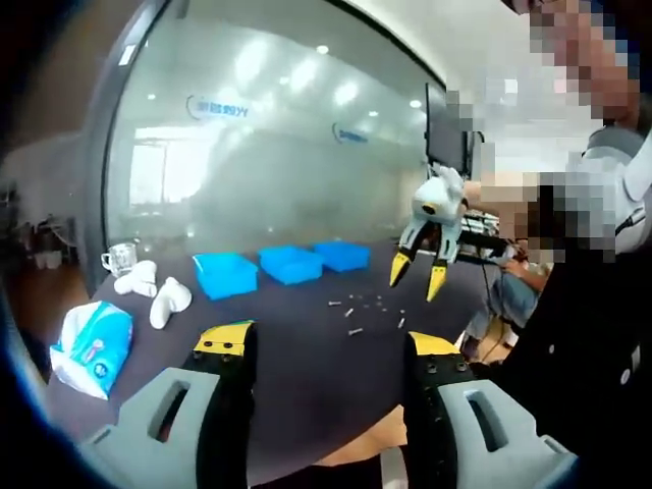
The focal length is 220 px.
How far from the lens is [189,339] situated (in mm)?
240

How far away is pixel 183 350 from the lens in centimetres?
21.2

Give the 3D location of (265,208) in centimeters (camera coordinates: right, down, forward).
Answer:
(-25.2, -11.0, 79.0)

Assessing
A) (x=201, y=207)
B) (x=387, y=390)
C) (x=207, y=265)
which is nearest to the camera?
(x=387, y=390)

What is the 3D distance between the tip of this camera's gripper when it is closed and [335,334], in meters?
0.207

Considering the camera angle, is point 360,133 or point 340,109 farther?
point 360,133

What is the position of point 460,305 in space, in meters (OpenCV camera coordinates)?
(0.283, 0.149, 0.393)

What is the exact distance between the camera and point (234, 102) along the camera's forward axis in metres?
0.614

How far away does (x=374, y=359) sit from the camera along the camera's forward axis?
0.817ft

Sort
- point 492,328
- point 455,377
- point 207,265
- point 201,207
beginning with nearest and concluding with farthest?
point 455,377 → point 207,265 → point 201,207 → point 492,328

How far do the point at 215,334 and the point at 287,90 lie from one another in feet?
3.041

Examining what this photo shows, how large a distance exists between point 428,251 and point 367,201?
1.423ft

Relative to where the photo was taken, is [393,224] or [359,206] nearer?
[359,206]

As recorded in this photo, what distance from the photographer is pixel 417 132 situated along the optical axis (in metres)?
1.368

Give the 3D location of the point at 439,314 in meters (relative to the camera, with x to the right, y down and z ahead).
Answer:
(0.209, 0.149, 0.361)

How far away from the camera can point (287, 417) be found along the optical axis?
0.151 m

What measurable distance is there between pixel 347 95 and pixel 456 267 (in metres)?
0.941

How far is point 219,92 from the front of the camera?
0.564m

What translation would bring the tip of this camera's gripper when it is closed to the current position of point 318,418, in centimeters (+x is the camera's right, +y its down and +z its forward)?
(-1.0, 12.5, 2.9)

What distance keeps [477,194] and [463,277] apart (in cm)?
33.1

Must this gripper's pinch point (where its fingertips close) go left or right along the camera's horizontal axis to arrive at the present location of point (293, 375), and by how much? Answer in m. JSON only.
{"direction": "left", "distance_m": 0.042}

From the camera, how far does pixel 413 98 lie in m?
1.286

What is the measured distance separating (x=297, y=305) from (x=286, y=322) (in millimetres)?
65

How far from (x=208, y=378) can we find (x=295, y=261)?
570 mm

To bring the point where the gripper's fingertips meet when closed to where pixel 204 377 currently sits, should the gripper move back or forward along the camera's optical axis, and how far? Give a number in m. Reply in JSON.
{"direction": "back", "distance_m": 0.069}

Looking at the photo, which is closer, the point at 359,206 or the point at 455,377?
the point at 455,377

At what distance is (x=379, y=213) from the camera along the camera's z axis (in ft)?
4.015
